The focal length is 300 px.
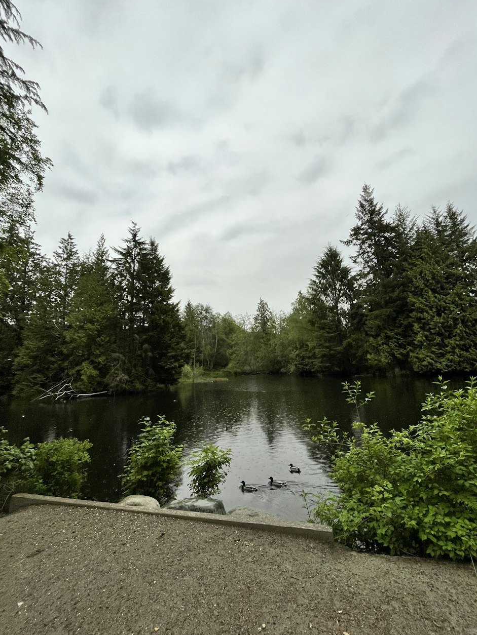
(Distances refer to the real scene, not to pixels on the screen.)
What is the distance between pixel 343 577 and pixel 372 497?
2.51 feet

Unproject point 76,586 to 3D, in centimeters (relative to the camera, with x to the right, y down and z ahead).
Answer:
(-133, 221, 252)

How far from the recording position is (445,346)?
24773mm

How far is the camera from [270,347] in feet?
159

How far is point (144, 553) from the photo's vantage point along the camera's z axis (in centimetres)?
297

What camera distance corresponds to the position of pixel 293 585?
2.41 m

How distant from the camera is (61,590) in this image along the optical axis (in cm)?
249

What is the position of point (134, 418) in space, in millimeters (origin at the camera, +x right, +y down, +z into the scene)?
(-5404, 5241, 15943)

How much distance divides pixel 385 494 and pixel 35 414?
20.8 m

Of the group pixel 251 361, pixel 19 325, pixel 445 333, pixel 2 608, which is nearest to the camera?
pixel 2 608

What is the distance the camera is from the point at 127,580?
8.41 ft

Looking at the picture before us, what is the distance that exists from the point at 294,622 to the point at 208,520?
1.75 meters

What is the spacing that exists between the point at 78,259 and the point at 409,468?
3622cm

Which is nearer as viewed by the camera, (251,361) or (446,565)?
(446,565)

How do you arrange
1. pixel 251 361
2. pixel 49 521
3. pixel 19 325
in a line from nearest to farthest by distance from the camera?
pixel 49 521 < pixel 19 325 < pixel 251 361

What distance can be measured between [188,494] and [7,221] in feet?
26.7

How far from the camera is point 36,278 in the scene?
30.4 metres

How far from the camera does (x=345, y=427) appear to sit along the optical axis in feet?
36.3

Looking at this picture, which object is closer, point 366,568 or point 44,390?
point 366,568

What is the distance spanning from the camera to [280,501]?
630 centimetres

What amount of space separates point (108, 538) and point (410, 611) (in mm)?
2858

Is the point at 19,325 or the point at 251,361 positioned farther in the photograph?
the point at 251,361

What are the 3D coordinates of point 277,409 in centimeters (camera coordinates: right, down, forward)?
(213, 510, 1681)
